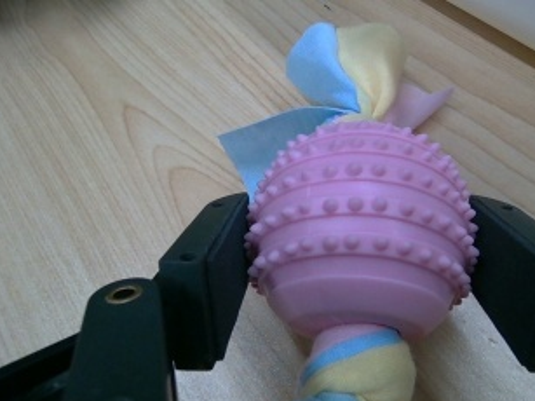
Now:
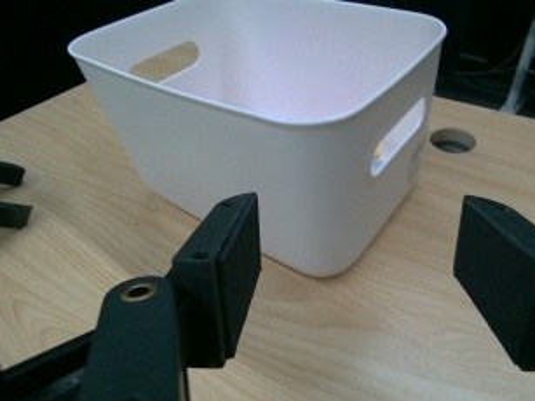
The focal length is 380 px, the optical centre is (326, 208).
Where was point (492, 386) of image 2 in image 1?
out of view
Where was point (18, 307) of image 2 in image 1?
[131, 118]
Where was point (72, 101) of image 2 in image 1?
out of view
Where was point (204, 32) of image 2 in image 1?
out of view
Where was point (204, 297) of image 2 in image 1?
on the gripper
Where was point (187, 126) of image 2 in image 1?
out of view
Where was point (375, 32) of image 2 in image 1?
out of view
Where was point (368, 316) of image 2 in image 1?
out of view
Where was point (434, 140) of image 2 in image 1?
out of view
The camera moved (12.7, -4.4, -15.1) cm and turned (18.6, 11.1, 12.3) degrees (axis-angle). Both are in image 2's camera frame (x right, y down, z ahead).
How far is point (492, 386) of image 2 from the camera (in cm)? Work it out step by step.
In image 1: out of view, so can't triangulate
Depth by eye ≈ 23.4 cm
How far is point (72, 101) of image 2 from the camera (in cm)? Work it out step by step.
In image 1: out of view, so can't triangulate
Depth by eye ≈ 54.2 cm
